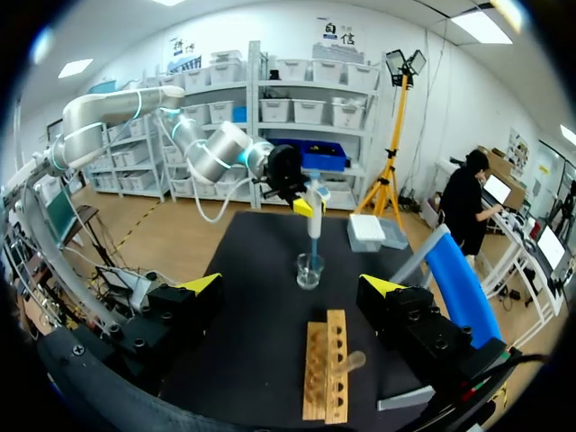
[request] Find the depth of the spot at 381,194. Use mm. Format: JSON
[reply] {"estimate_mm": 1769}
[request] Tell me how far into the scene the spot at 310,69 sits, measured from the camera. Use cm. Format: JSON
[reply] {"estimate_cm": 144.8}
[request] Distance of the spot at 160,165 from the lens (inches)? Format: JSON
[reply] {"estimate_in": 84.7}
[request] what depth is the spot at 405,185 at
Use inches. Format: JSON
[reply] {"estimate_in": 91.1}
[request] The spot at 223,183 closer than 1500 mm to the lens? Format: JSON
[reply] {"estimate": false}
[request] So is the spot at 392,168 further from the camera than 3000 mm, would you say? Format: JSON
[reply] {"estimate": false}
